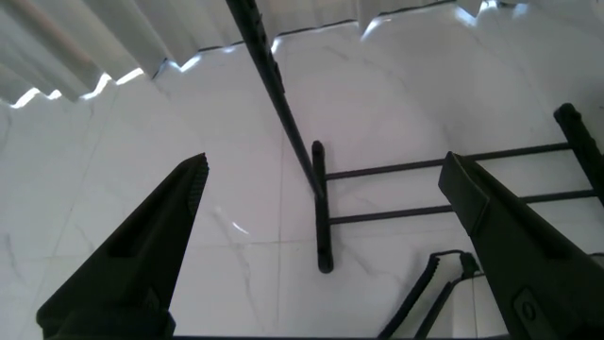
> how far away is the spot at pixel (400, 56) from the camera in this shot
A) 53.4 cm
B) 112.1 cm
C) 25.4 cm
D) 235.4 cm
B
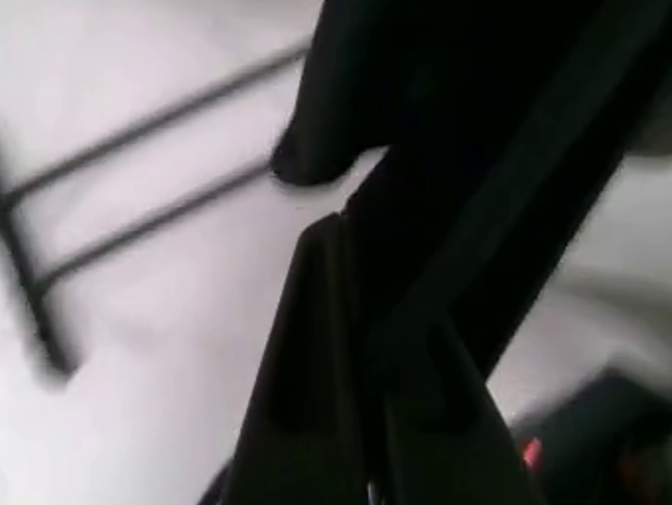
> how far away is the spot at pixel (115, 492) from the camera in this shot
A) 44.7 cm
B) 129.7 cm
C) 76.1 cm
C
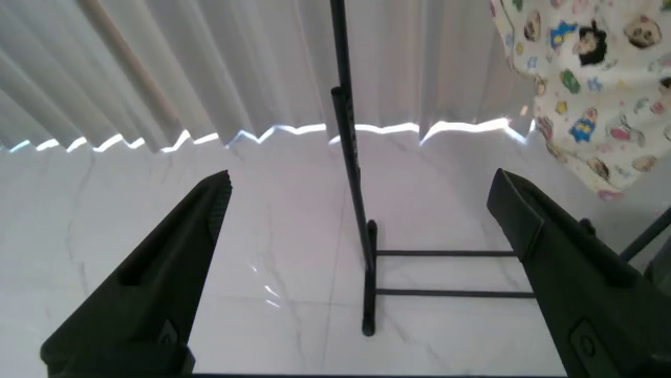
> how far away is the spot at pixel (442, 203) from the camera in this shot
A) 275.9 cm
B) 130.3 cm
B
